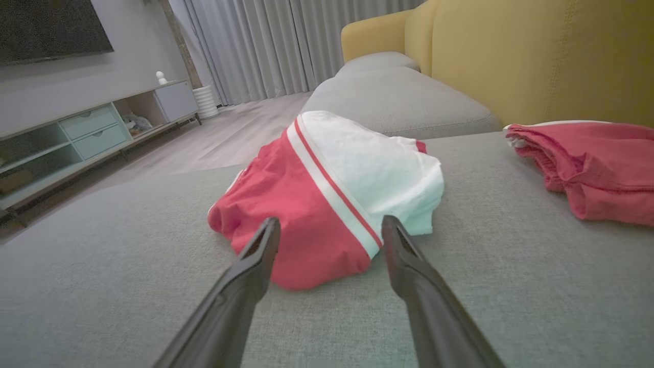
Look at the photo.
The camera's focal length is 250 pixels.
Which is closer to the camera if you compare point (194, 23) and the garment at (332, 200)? The garment at (332, 200).
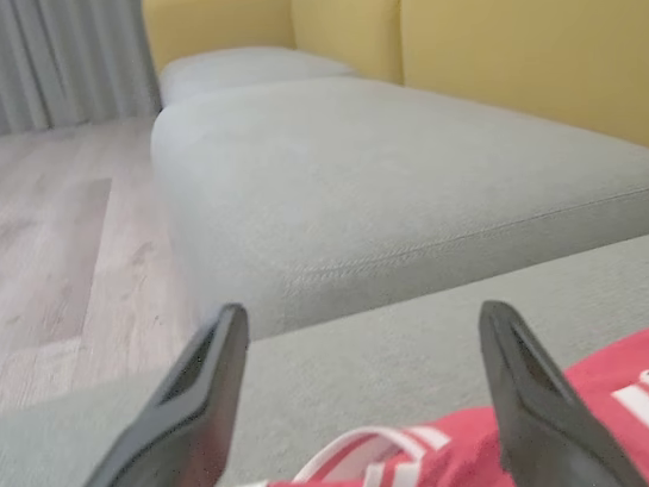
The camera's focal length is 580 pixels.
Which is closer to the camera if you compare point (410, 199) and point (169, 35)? Point (410, 199).
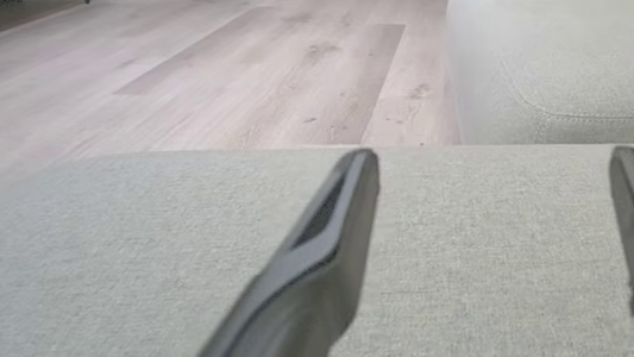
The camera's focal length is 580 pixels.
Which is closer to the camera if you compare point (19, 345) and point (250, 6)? Point (19, 345).
